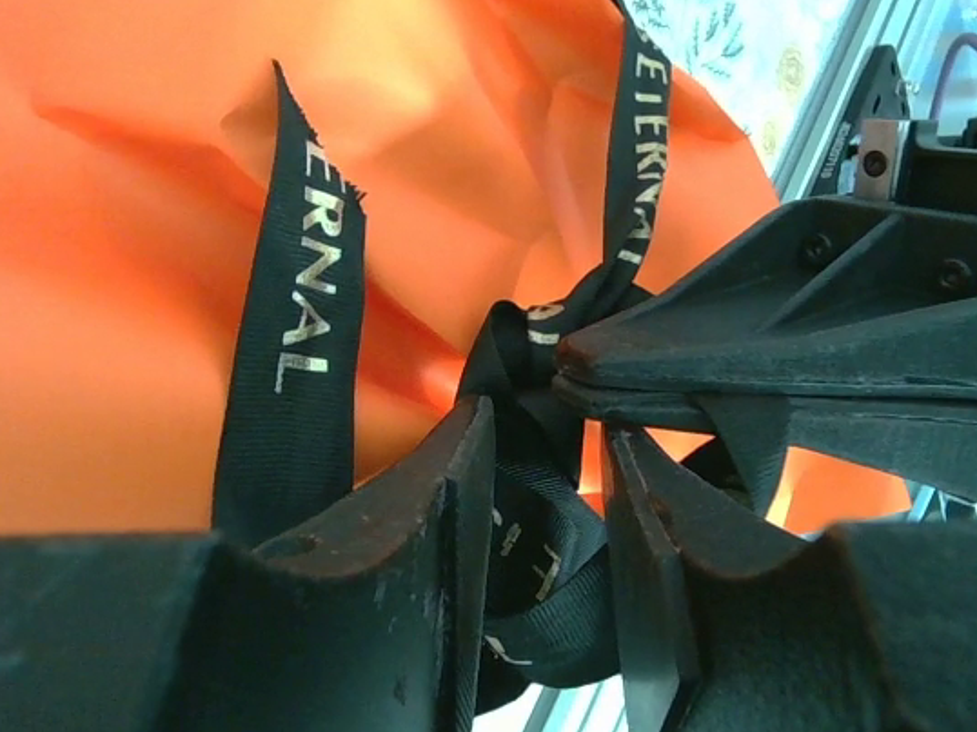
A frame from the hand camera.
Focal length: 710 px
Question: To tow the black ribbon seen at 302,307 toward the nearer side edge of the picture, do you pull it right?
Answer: no

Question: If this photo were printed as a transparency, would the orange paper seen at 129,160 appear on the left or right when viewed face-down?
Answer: right

